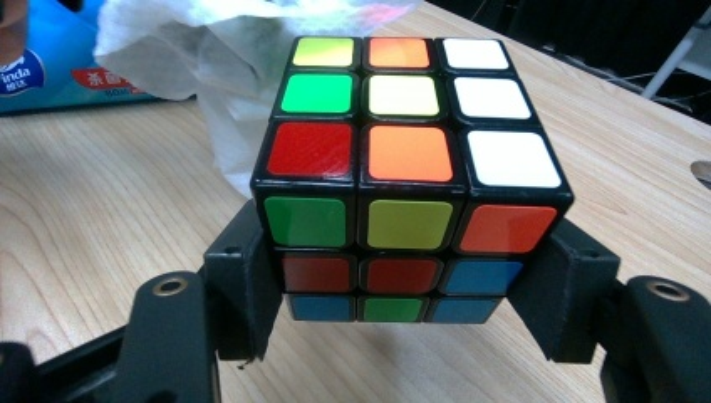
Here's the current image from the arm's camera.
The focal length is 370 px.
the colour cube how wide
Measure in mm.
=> 56 millimeters
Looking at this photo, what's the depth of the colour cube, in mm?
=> 65 millimeters
